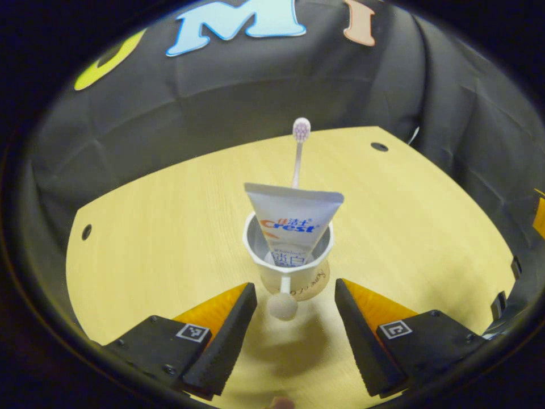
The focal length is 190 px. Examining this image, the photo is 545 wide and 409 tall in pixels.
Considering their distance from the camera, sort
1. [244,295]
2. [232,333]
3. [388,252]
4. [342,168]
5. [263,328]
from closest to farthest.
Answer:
[232,333] < [244,295] < [263,328] < [388,252] < [342,168]

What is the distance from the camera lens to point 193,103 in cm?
39.0

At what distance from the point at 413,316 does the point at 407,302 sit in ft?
0.607

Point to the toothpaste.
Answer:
[292,219]

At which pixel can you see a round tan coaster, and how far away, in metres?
(316,284), 0.209 metres

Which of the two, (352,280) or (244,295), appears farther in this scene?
(352,280)

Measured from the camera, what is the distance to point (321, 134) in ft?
1.671

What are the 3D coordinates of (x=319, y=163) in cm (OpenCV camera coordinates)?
(10.8, -11.0, 40.4)

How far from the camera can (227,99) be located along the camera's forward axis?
411mm

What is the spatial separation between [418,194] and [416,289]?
0.243 metres

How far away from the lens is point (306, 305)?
19.8cm

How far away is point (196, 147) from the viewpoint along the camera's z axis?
1.631 ft

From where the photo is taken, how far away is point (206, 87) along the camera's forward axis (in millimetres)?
365

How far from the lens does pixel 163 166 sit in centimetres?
50.5

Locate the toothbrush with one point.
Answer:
(298, 150)

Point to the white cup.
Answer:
[288,267]

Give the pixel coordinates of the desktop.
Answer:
(163,244)

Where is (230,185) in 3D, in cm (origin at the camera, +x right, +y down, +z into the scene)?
(-8.7, -4.5, 36.8)

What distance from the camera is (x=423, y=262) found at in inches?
8.00

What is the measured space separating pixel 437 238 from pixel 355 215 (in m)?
0.179

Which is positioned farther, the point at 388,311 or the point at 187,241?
the point at 187,241

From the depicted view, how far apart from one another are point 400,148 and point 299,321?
0.594 meters
